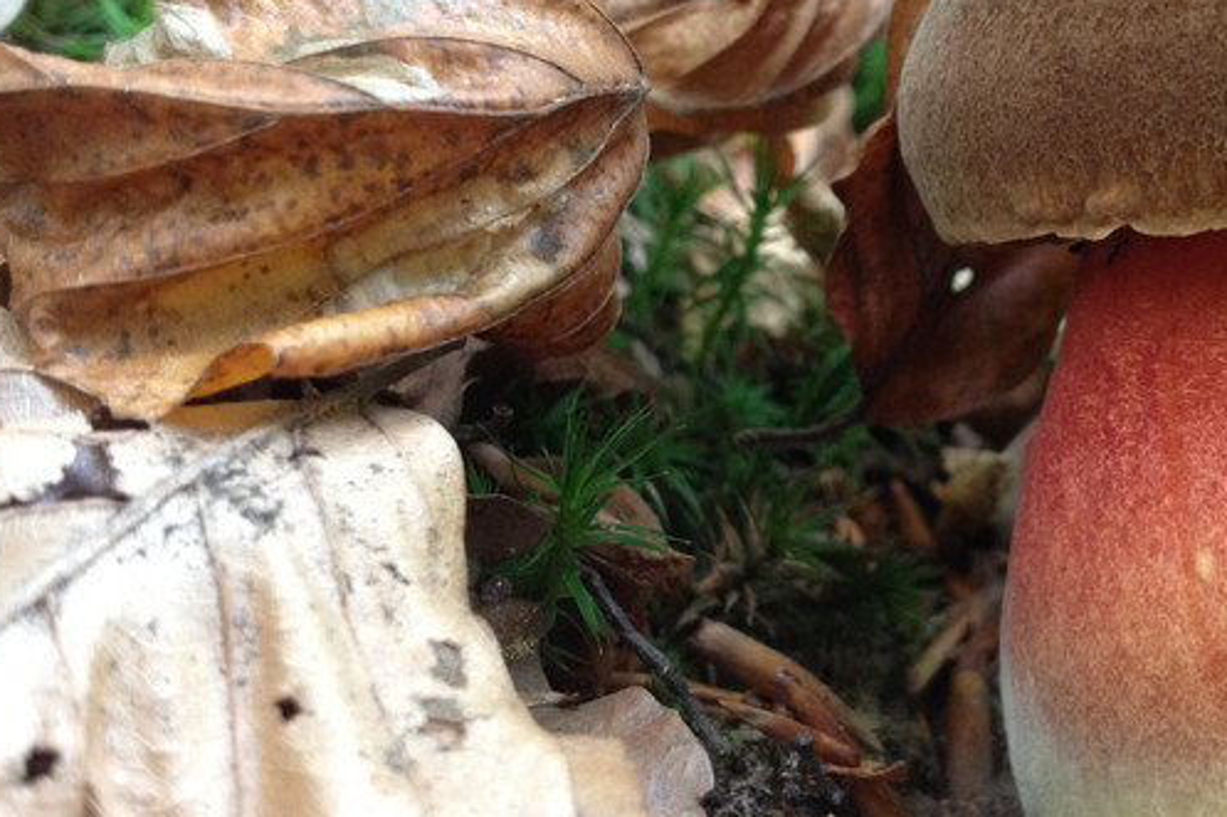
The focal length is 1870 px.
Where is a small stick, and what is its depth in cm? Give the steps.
Pixel: (655, 665)
Opposite edges: (578, 564), (724, 756)
Size in the image = √((724 − 578)² + (756 − 564)²) = 241 px
Actual size ≈ 2.0 cm
Distance from the camera = focal length × actual size ÷ size in the image = 1870 × 2.0 ÷ 241 = 15.5 cm
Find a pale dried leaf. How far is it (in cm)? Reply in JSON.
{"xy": [635, 796], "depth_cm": 12.5}
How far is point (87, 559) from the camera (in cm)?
12.7
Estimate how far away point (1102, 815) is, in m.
0.159
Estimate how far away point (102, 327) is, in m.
0.142
